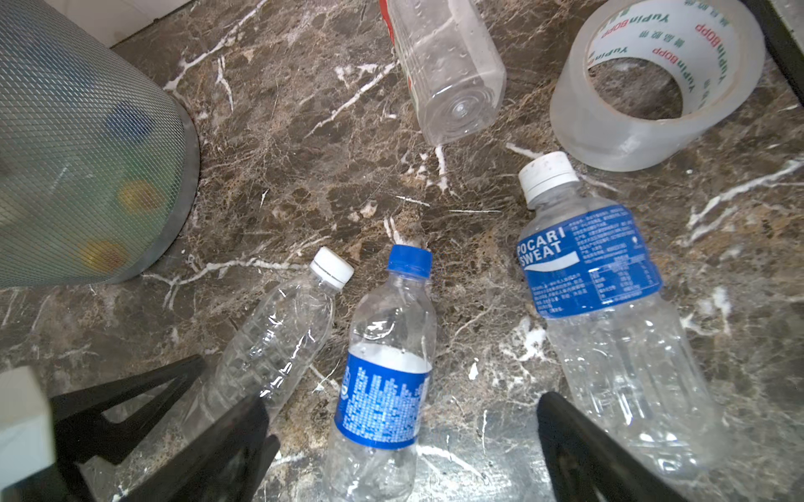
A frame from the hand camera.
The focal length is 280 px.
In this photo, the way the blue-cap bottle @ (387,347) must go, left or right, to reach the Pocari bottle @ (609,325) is right.
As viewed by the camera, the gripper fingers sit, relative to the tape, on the left.
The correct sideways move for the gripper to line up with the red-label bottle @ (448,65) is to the right.
